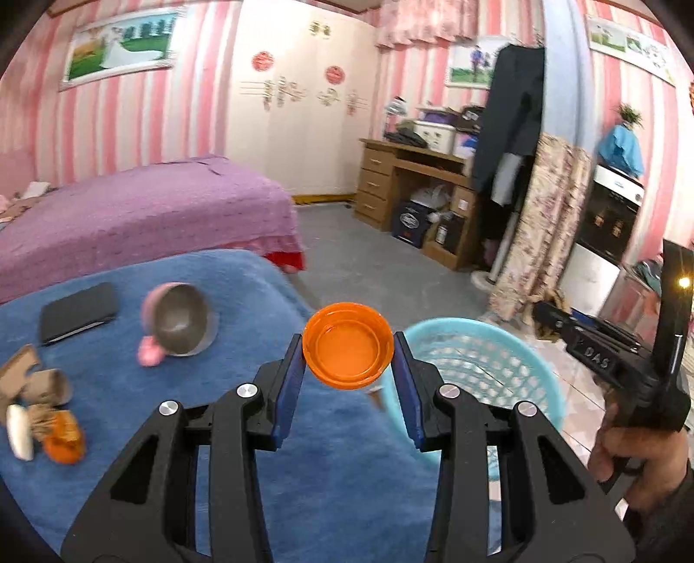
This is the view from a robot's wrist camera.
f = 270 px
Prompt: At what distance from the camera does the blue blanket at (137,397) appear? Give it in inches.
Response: 7.2

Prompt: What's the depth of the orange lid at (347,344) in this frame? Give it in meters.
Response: 0.117

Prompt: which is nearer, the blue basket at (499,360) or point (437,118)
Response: blue basket at (499,360)

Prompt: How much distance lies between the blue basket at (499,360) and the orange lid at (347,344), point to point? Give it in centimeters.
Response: 34.5

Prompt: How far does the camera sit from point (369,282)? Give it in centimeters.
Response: 143.2

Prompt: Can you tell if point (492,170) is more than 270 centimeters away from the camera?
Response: no

